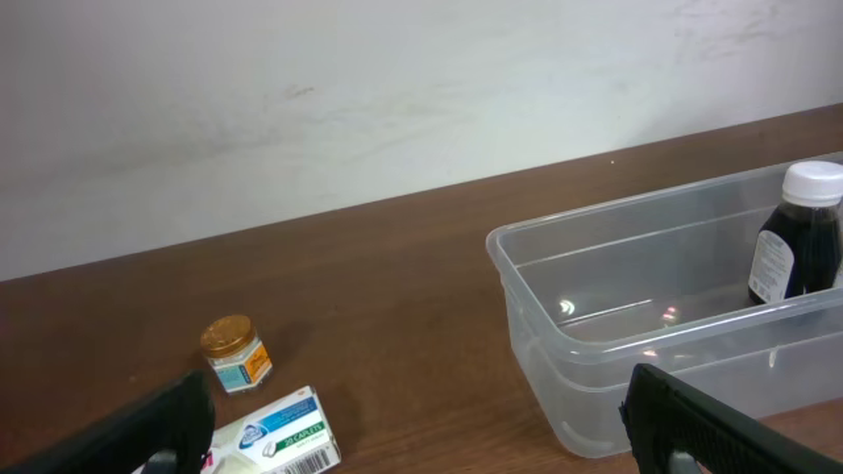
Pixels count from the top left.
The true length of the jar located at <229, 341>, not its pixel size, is 58 millimetres.
